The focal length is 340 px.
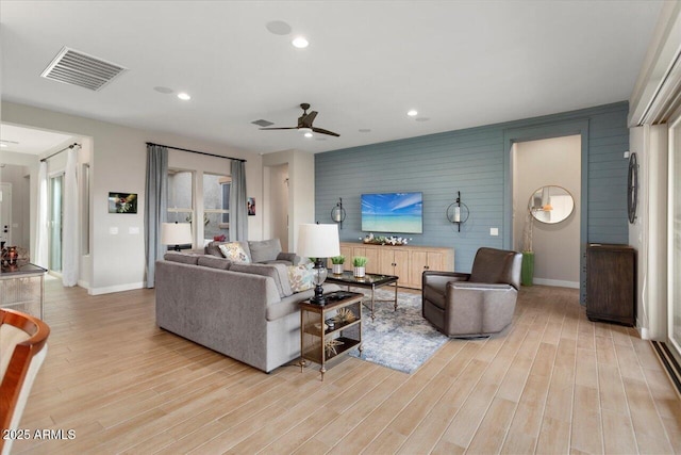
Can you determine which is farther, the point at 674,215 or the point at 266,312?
the point at 674,215

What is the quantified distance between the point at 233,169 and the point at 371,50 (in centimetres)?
532

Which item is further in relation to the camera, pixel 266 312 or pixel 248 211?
pixel 248 211

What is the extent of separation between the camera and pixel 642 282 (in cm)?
377

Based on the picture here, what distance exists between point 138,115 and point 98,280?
2896 millimetres

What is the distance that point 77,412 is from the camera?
226 centimetres

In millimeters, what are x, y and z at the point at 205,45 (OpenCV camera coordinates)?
(-1295, -1751, 3242)

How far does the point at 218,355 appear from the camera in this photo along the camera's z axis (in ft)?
10.6

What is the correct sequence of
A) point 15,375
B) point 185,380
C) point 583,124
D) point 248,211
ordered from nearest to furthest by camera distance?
point 15,375 → point 185,380 → point 583,124 → point 248,211

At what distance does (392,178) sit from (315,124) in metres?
2.15

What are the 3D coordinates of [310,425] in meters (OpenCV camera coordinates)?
(-0.19, 1.25, 2.13)

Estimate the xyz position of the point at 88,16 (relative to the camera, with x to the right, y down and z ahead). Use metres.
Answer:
(-2.10, -1.76, 2.81)

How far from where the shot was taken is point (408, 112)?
5.23m

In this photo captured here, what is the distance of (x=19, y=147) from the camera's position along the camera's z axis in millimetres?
7496

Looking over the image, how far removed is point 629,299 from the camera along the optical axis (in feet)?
13.3

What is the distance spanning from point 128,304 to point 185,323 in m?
2.30

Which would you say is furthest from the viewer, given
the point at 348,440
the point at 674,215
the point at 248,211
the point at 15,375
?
the point at 248,211

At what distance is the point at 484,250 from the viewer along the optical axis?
14.6ft

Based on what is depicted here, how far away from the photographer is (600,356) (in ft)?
10.5

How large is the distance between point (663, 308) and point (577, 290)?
2.79 meters

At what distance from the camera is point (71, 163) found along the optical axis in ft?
21.4

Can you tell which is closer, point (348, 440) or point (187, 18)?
point (348, 440)

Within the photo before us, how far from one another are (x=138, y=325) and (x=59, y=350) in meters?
0.86
